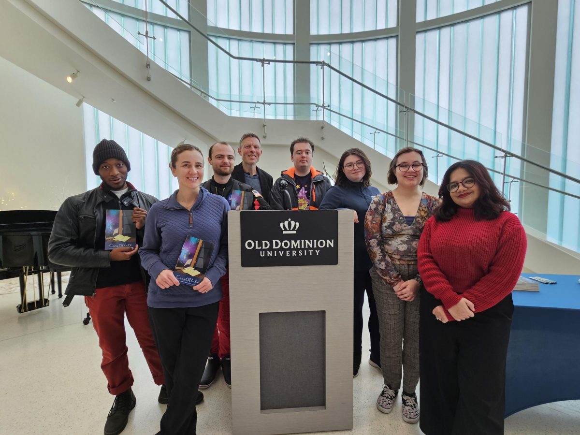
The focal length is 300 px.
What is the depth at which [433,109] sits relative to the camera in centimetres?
496

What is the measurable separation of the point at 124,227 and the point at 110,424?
1.11 metres

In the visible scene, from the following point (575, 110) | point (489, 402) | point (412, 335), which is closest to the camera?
point (489, 402)

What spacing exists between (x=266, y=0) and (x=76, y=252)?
786 centimetres

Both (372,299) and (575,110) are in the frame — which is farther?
(575,110)

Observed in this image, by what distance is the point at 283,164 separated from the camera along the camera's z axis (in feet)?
17.1

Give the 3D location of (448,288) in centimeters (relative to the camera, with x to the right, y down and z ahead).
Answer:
(72, 32, 135)

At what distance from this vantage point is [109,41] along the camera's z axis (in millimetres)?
3623

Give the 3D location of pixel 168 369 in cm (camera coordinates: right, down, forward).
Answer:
(-60, 76, 149)

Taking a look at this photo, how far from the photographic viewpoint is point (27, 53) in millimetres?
3418

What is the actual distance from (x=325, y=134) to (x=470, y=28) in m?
4.23

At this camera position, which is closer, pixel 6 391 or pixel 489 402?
pixel 489 402

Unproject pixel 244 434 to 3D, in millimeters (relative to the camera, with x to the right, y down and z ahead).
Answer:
(-238, 1144, 1577)

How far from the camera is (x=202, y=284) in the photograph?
4.62ft

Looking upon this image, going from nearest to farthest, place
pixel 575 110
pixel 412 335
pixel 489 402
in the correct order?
pixel 489 402 → pixel 412 335 → pixel 575 110

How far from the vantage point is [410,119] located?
16.7 feet

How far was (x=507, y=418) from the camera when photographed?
1.78 meters

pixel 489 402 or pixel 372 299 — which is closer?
pixel 489 402

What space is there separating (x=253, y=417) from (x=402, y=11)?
8.13m

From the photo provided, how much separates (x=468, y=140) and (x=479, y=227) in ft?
13.1

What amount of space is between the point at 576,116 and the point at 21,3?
25.6 ft

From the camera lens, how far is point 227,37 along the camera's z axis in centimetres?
691

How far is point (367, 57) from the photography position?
23.8ft
